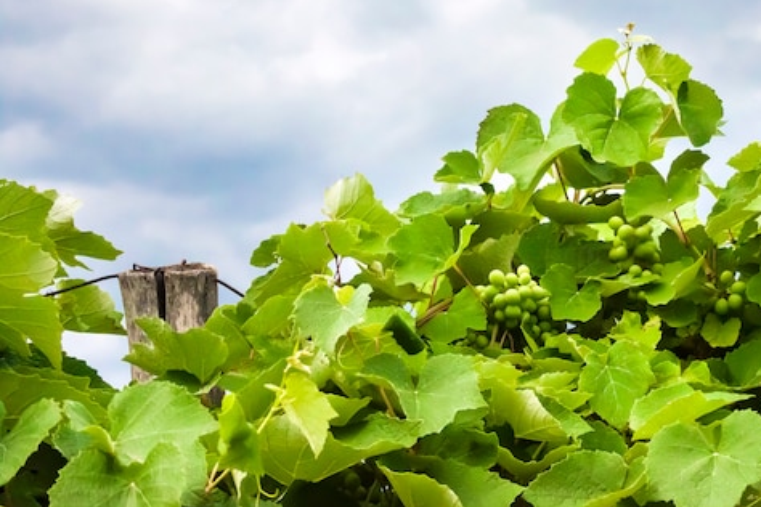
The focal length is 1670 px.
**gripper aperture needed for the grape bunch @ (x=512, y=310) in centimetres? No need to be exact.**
approximately 7 cm

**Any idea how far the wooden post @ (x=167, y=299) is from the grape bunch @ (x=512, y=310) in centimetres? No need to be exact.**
approximately 43 cm

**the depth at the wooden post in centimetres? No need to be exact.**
approximately 171 cm

